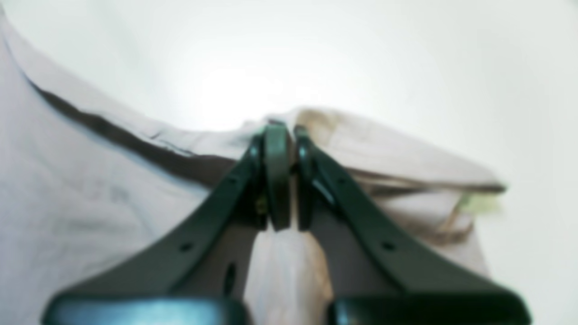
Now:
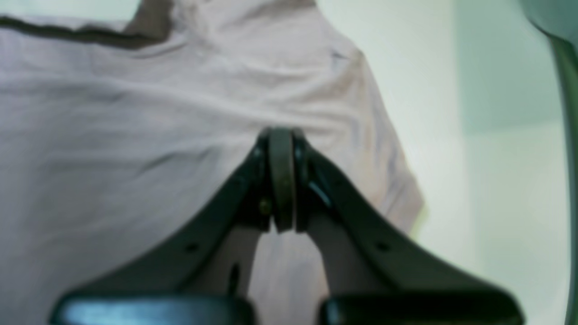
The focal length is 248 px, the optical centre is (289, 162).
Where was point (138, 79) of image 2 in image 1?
hidden
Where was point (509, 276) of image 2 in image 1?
out of view
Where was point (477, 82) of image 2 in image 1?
out of view
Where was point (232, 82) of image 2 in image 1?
hidden
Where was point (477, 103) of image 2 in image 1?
out of view
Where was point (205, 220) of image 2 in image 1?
on the gripper
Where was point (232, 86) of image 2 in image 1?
hidden
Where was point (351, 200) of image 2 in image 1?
on the gripper
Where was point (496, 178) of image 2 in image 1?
out of view
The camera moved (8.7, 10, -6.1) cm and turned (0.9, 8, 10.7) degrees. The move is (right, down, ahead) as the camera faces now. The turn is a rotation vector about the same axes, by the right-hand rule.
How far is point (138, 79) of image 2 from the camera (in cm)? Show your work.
In image 1: hidden, so can't triangulate
Depth ≈ 23.5 cm
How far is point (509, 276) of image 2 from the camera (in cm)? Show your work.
In image 1: out of view, so can't triangulate
Depth ≈ 19.2 cm
